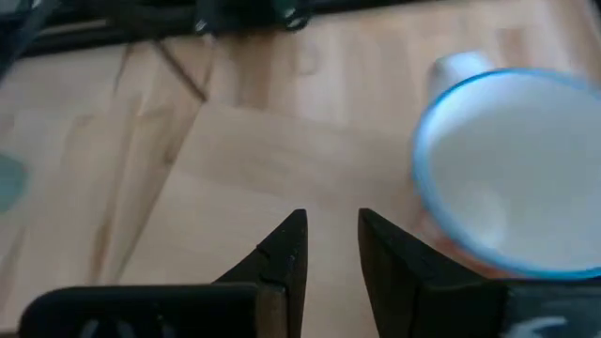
(1) Between the spot at pixel 157,177 and the white-lined mug at 513,169, what's the distance?
A. 30.9 centimetres
B. 14.3 centimetres
Solution: A
(2) Can you estimate how far the spot at pixel 143,265 is from the spot at pixel 437,116?
A. 108.5 centimetres
B. 23.3 centimetres
C. 50.2 centimetres
Solution: B
(3) how far behind the spot at pixel 143,265, depth-wise, is the spot at pixel 157,177?
A. 14.4 centimetres
B. 8.1 centimetres
Solution: B
(4) What depth does the camera see the white-lined mug at 513,169 at?
A. 11.5 centimetres
B. 39.1 centimetres
C. 26.0 centimetres
D. 17.3 centimetres
Solution: A
(5) What's the range from the camera to the spot at pixel 461,216?
A. 6.2 centimetres
B. 35.8 centimetres
C. 20.0 centimetres
D. 11.2 centimetres
Solution: D
(6) Distance of the spot at pixel 55,110 from camera < 21 centimetres?
A. Yes
B. No
Solution: B
